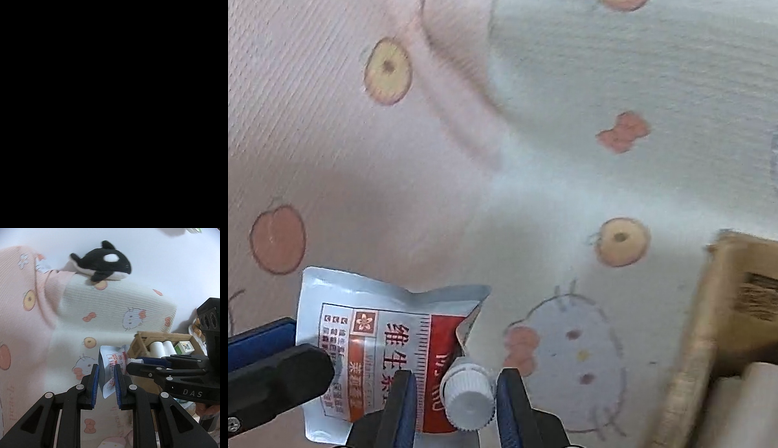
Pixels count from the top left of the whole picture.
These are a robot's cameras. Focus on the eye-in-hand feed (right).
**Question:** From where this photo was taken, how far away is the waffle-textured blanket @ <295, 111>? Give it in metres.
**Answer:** ~0.349 metres

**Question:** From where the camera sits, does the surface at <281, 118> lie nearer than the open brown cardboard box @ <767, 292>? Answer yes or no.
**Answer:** no

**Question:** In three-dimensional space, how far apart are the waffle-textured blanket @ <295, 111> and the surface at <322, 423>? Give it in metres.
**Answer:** ~0.327 metres

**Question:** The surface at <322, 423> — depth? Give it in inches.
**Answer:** ~4.8 inches

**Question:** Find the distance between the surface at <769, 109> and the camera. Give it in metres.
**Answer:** ~0.256 metres

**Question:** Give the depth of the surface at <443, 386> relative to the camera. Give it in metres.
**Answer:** ~0.112 metres

